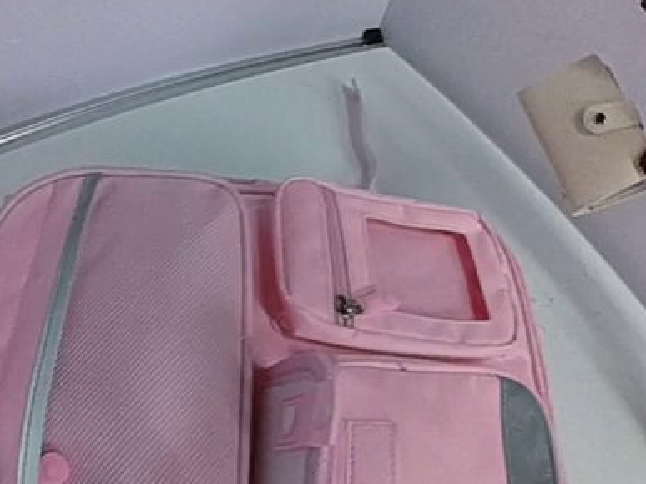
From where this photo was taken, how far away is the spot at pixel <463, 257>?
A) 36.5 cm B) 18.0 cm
A)
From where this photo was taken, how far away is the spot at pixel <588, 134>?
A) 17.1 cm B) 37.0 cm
B)
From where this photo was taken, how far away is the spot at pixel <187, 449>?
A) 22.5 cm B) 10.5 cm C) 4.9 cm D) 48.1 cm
A)
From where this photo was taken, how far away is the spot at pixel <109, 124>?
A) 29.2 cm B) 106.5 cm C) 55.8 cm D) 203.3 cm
C)
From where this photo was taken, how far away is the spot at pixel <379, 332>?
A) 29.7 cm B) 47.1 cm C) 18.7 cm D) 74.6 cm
A)
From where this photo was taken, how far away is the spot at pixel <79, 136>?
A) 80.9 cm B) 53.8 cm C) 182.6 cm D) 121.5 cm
B)
